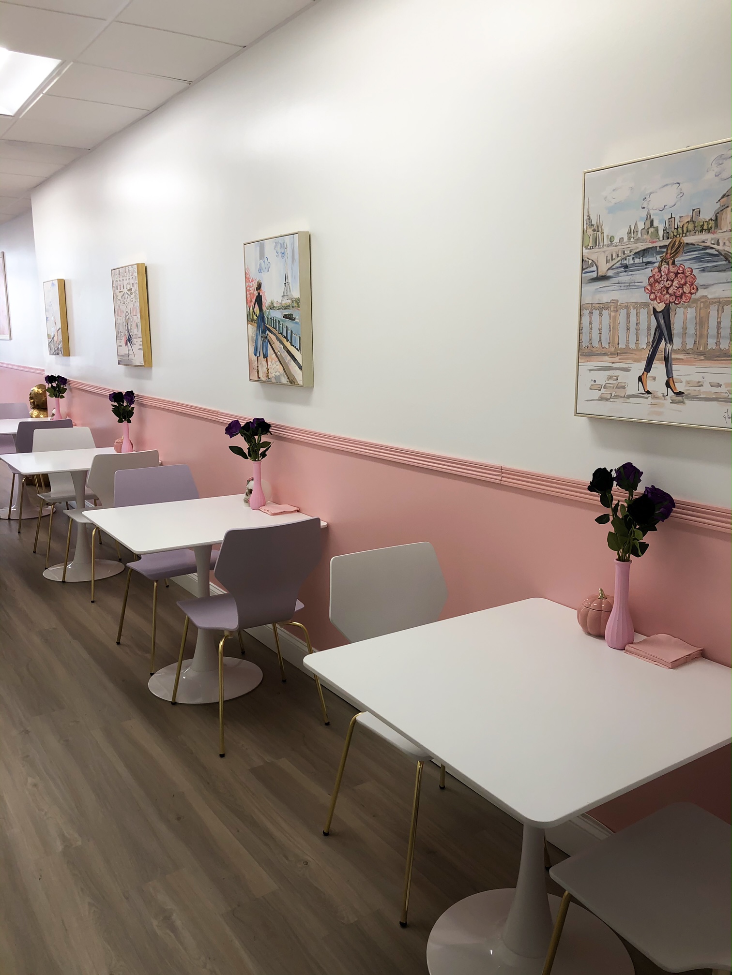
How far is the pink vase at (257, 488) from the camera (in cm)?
351.2
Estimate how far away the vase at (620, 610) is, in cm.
195.8
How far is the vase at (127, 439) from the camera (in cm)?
506.7
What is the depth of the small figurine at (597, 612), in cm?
207.6
